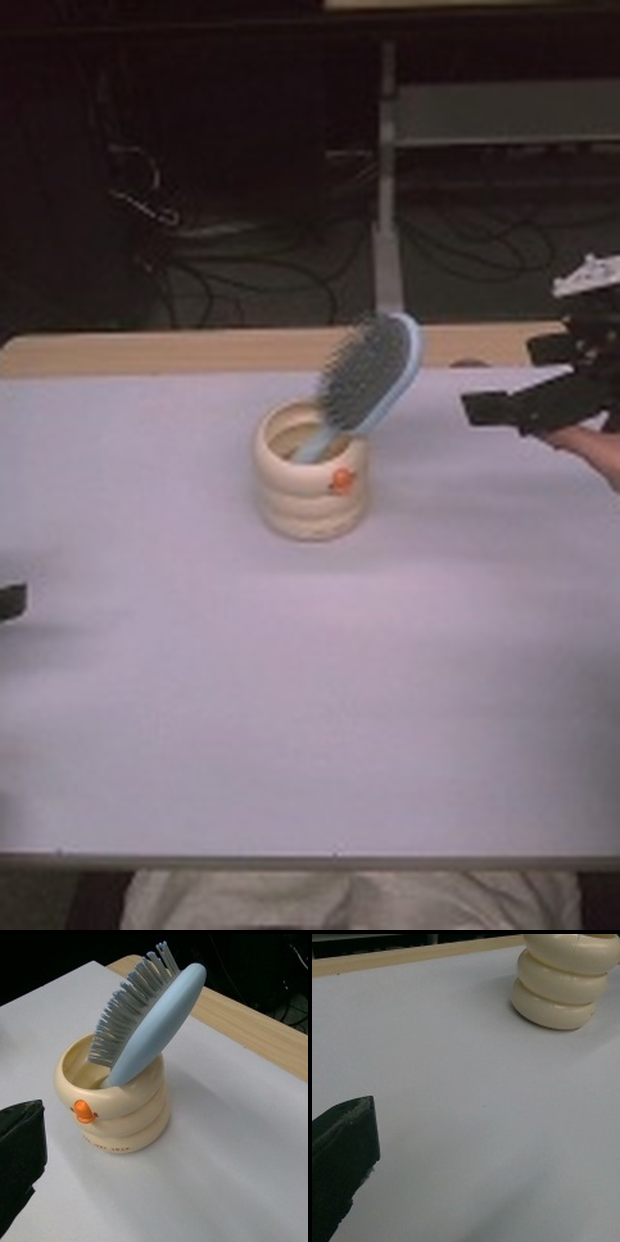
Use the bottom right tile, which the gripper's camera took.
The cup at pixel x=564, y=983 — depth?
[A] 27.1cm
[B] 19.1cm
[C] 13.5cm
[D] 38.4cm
A
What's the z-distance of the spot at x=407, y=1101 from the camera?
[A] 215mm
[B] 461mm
A
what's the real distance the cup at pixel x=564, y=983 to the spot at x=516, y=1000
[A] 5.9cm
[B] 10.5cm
A
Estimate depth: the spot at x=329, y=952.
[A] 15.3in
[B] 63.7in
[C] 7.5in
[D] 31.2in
B
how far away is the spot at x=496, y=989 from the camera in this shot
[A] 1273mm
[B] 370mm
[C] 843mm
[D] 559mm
B
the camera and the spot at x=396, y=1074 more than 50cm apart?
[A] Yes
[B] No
B
